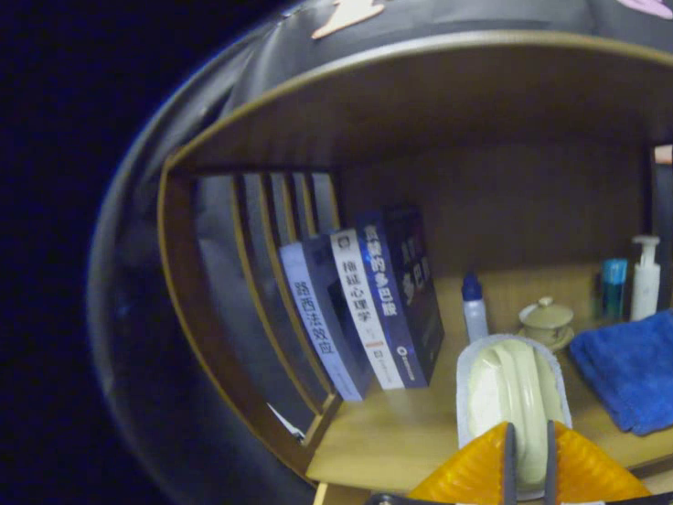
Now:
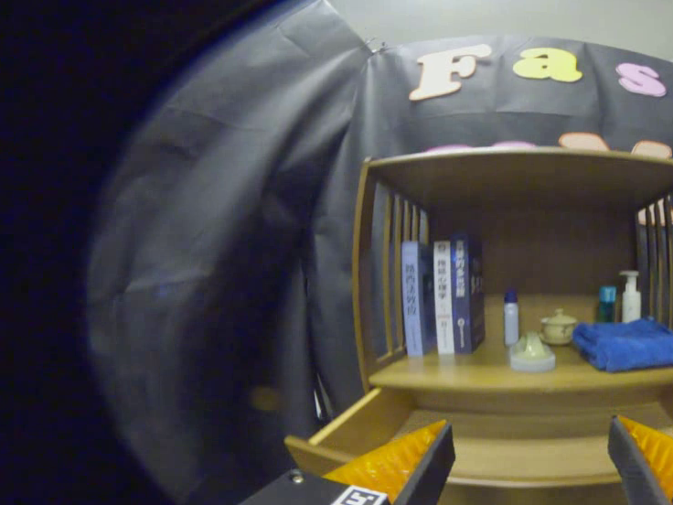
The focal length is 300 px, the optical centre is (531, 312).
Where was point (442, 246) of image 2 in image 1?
[344, 239]
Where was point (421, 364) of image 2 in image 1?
[368, 423]
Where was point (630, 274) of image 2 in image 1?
[647, 242]
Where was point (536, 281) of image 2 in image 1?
[508, 251]
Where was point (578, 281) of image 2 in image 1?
[568, 247]
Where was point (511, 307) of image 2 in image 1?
[474, 307]
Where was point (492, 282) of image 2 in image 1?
[444, 261]
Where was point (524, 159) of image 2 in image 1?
[480, 60]
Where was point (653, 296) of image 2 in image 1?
out of view
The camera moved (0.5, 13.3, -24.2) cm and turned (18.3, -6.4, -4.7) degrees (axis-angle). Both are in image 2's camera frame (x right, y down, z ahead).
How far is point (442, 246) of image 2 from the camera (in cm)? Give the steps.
In image 1: (344, 239)
Lens distortion: too large to triangulate
Estimated depth ≈ 56.2 cm
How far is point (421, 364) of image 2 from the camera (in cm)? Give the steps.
In image 1: (368, 423)
Lens distortion: too large to triangulate
Estimated depth ≈ 49.7 cm
